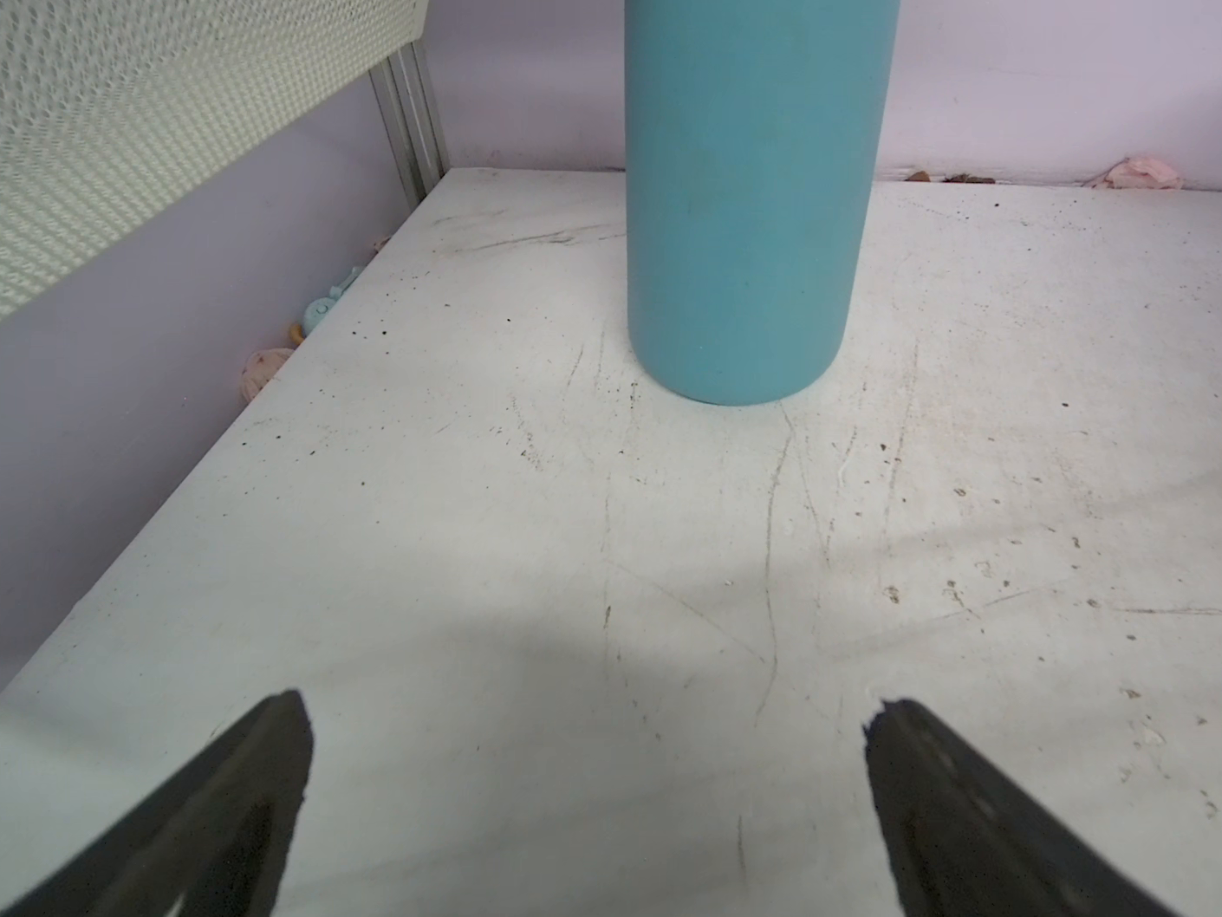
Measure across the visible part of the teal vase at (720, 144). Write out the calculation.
True span ≈ 8.4 cm
Edge pixels: (627, 143), (875, 146)
Span in the image = √((875 - 627)² + (146 - 143)²) = 248 px
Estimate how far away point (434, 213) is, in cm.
41.6
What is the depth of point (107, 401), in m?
0.26
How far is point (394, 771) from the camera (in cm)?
17.9
